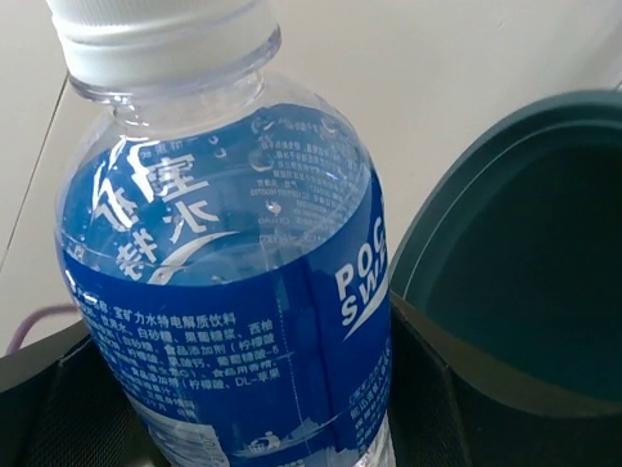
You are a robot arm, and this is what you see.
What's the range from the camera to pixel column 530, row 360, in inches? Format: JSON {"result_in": 15.3}
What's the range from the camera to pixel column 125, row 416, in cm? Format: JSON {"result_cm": 11.9}
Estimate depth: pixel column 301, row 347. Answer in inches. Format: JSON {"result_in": 3.2}
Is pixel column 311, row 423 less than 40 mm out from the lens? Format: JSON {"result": false}
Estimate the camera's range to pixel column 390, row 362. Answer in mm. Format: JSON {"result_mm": 108}
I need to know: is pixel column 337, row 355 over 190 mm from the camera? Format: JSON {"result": false}
